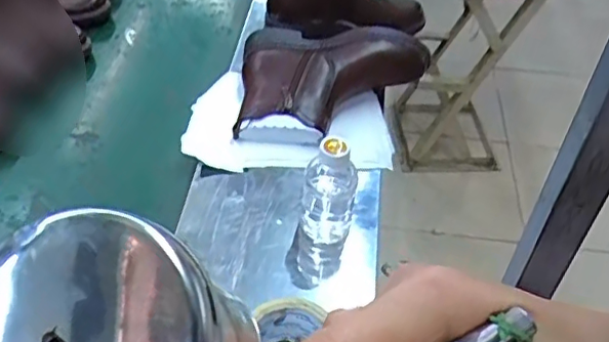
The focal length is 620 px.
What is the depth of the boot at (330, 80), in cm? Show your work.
Opposite edges: (242, 66), (427, 66)
Real span ≈ 28.5 cm
Span in the image = 427 − 242 = 185 px
Depth = focal length × real span / span in the image = 620 × 28.5 / 185 = 95.5 cm
